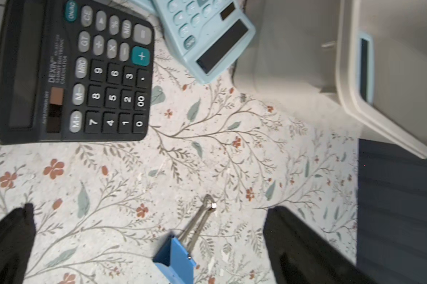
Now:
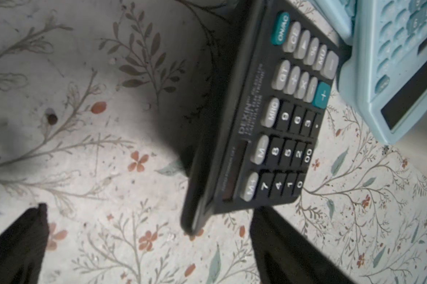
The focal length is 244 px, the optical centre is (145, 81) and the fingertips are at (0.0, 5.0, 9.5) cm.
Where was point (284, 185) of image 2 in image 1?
[119, 122]
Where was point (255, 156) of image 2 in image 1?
[72, 98]
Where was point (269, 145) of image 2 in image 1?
[88, 91]
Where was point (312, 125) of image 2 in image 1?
[136, 78]
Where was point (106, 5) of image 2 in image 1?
out of view
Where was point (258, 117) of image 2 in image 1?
[69, 71]
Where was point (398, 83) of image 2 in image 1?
[208, 40]
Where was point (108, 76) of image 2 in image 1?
out of view
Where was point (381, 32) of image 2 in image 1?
[168, 6]
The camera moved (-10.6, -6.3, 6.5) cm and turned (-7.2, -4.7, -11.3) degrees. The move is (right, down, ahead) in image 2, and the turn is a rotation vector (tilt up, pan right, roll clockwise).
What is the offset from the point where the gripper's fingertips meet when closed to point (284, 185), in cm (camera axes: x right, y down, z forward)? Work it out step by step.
In image 1: (119, 122)
Lens distortion: small
Corrected for the turn = (119, 122) rotated by (7.2, 4.7, 11.3) degrees = (135, 87)
Parallax in x = 135 − 284 = -149 px
Pixels from centre = 135 − 145 = -10 px
Depth = (focal length × move right − pixels from centre × move ahead) / parallax = (244 × (-10.6) − (-10) × 6.5) / (-149) = (-2586.4 − (-65)) / (-149) = -2521.4 / (-149) = 16.9 cm
Right of the camera ≈ 9.6 cm
Down from the camera ≈ 6.7 cm
Offset = (right, down, depth) − fingertips = (9.6, 6.7, 16.9) − (0.0, 5.0, 9.5) = (9.6, 1.7, 7.4) cm
Is that point where the fingertips would close? no
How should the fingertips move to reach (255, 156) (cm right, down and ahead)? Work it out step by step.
In image 1: (72, 98)
Lens distortion: small
Corrected for the turn = (72, 98) rotated by (7.2, 4.7, 11.3) degrees = (94, 55)
Parallax in x = 94 − 255 = -161 px
Pixels from centre = 94 − 145 = -51 px
Depth = (focal length × move right − pixels from centre × move ahead) / parallax = (244 × (-10.6) − (-51) × 6.5) / (-161) = (-2586.4 − (-331.5)) / (-161) = -2254.9 / (-161) = 14.0 cm
Right of the camera ≈ 6.3 cm
Down from the camera ≈ 4.0 cm
Offset = (right, down, depth) − fingertips = (6.3, 4.0, 14.0) − (0.0, 5.0, 9.5) = (6.3, -1.0, 4.5) cm
Is that point where the fingertips would close? no
